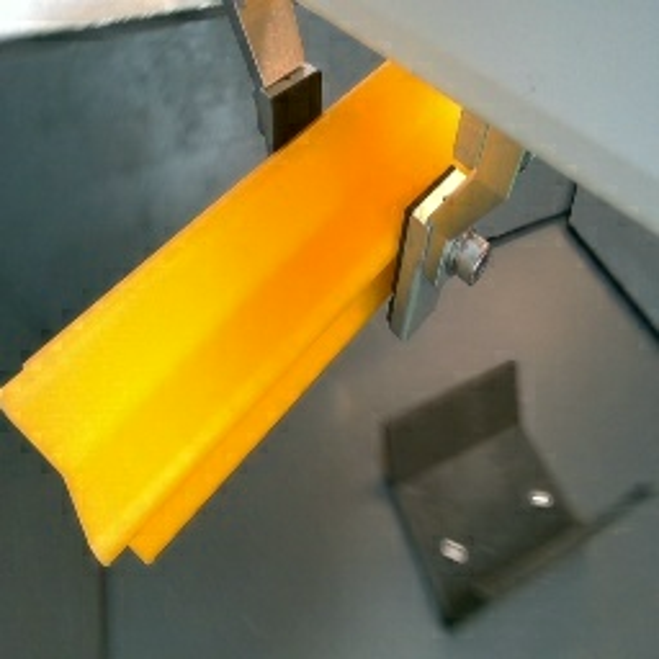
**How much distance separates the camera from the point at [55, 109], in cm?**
Approximately 30.8 cm.

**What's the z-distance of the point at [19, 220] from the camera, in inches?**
Roughly 12.1 in from the viewpoint.

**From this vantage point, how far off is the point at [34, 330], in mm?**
I'd estimate 310 mm.

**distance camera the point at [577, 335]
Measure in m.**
Approximately 0.381 m.

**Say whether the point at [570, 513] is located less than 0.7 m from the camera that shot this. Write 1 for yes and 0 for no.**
1

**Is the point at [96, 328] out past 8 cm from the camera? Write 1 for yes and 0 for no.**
1

